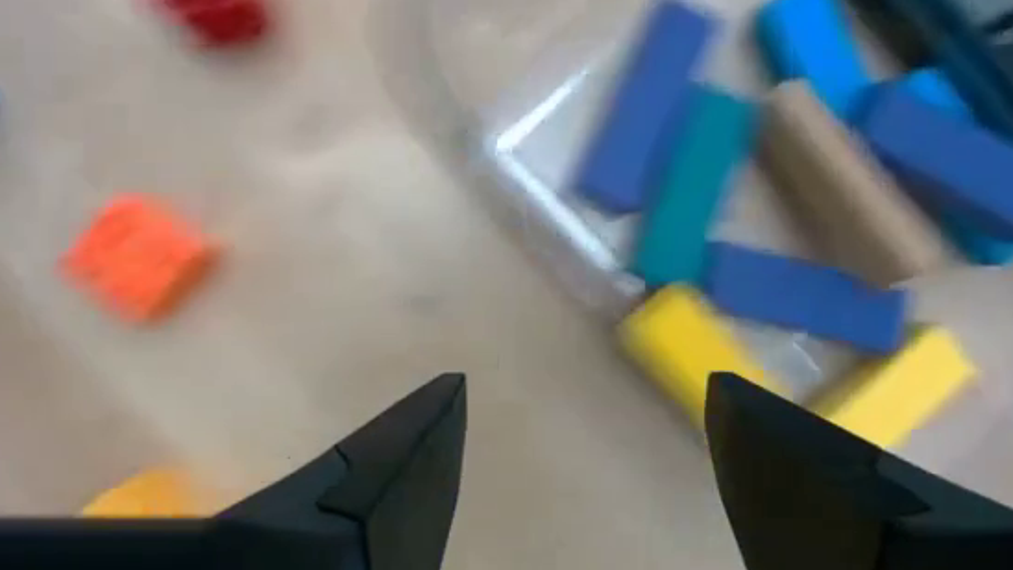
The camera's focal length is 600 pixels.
- If this image were projected onto a thin screen and watched from in front of the screen, would the yellow block at (893, 393) appear to the left or right of the narrow blue block at (657, 86)?
- Right.
- With y measured upward from the image's bottom edge, which of the narrow blue block at (657, 86) or the yellow block at (893, 393) comes first when sorting by y descending?
- The narrow blue block.
- Which way must the camera pan, right or left, for the yellow block at (893, 393) to arrive at the middle of the frame?
- Right.
- Which has less clearance from the photo's bottom edge, the small blue brick at (805, 32) or the yellow block at (893, 393)?
- The yellow block.
